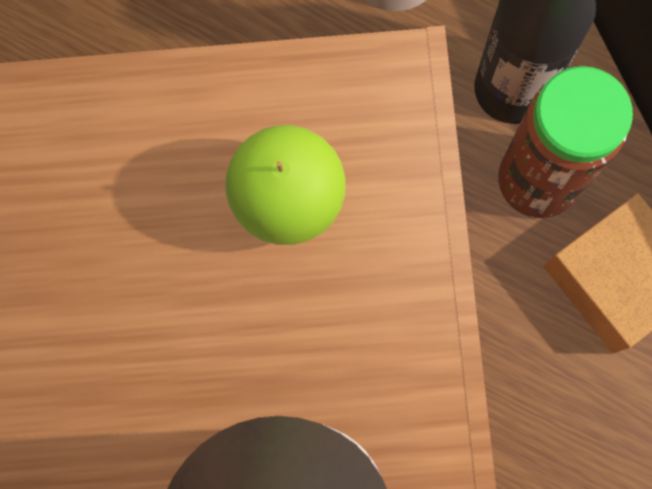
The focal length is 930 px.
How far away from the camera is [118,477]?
476 millimetres

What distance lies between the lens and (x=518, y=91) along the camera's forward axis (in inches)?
25.30

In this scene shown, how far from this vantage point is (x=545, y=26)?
0.556m

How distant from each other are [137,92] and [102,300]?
0.386 ft

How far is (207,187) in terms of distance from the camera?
1.660ft

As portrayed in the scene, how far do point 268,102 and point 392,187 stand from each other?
0.277ft

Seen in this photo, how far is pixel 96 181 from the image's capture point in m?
0.509

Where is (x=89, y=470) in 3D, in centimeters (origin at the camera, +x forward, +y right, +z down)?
(47.7, -12.1, 11.5)

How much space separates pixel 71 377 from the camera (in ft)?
1.599

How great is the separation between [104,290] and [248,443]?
24.2 centimetres

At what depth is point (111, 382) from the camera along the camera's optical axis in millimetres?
486

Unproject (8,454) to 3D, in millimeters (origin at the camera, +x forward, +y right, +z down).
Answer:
(480, -163, 108)

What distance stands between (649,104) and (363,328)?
0.331m

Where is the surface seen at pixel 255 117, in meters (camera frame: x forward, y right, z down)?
(0.513, -0.039, -0.070)

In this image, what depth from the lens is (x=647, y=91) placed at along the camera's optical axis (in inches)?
26.68

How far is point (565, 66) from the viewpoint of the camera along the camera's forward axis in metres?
0.613

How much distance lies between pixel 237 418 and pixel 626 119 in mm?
286

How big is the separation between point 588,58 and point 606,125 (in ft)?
0.618
